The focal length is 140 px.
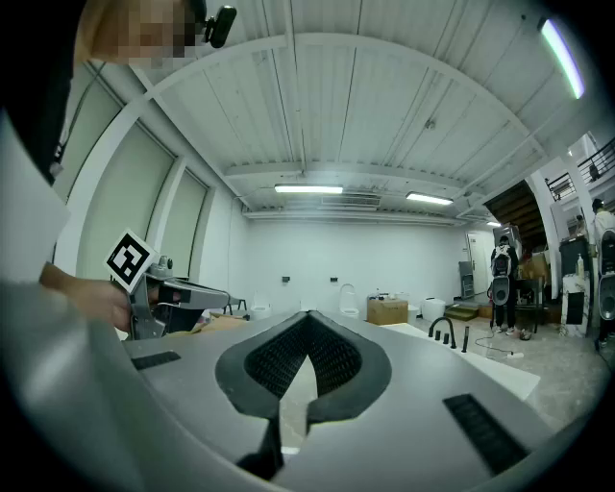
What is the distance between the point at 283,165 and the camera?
7.196 feet

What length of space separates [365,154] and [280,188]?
150.9 cm

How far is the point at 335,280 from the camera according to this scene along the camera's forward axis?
131.53 inches

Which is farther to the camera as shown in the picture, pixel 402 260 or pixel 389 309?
pixel 402 260

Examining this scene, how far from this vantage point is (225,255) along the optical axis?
2705mm

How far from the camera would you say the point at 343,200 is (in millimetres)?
2953

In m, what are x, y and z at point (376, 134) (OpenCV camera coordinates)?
(0.899, -1.419, 1.556)

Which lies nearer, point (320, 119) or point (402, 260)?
point (320, 119)

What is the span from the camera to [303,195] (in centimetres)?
324.2

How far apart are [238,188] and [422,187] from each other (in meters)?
3.854

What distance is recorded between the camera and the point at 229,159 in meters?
2.107

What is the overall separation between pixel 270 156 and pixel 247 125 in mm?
621

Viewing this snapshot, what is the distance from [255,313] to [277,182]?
103.72 inches

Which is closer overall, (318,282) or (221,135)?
(221,135)

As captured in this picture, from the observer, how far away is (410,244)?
3423mm

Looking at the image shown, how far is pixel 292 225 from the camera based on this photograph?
3.762 meters

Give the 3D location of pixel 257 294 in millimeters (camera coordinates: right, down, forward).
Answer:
(-1134, 1180, 3045)

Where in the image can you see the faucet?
[453,340]
